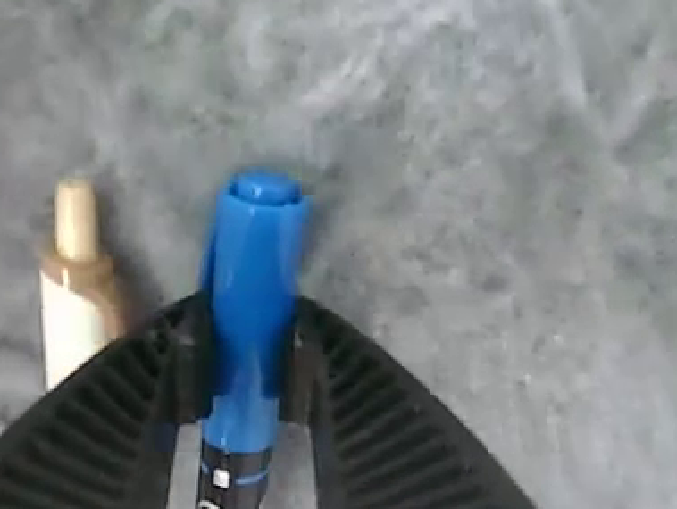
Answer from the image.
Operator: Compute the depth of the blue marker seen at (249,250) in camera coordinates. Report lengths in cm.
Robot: 11.2 cm
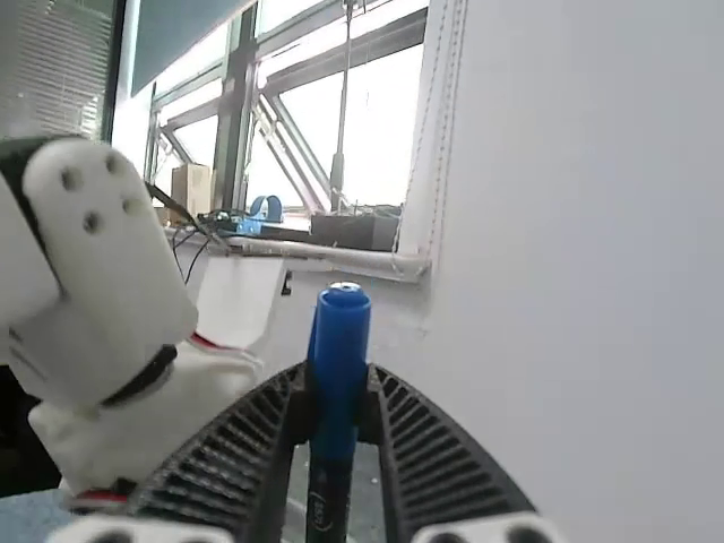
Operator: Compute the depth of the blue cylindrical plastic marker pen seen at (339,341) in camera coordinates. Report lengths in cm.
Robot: 11.6 cm
